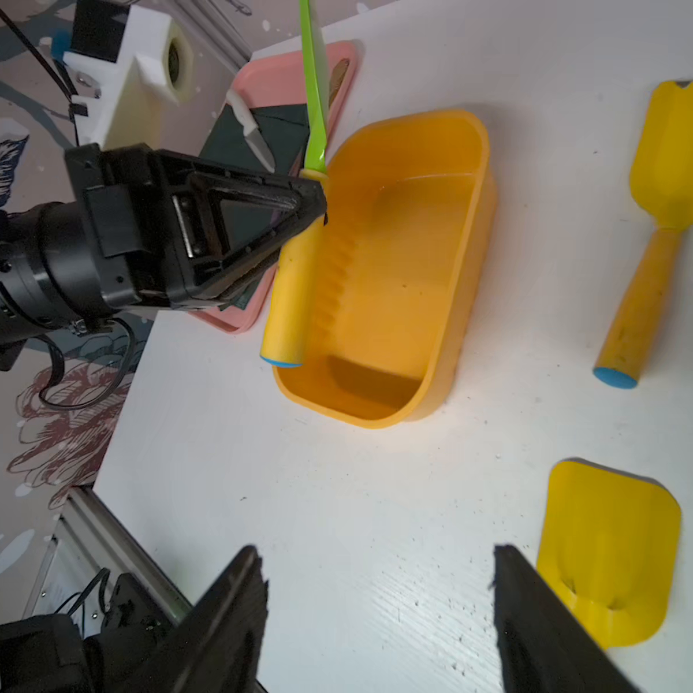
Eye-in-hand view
how big is the wooden handle at (632, 333) lengthwise
Report lengths in m. -> 0.107
From where this photo was taken, how far away is the wooden handle at (632, 333)? Report lengths in m. -> 0.237
